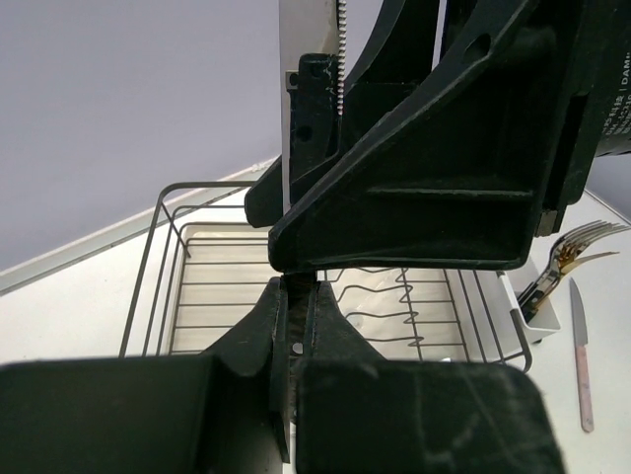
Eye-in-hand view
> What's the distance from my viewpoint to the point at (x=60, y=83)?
roughly 16.4 inches
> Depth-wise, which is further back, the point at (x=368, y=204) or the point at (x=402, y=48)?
the point at (x=402, y=48)
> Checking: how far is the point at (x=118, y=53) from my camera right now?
roughly 17.0 inches
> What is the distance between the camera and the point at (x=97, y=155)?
roughly 19.8 inches
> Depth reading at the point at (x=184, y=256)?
roughly 20.7 inches
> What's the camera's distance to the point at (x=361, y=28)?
roughly 24.2 inches
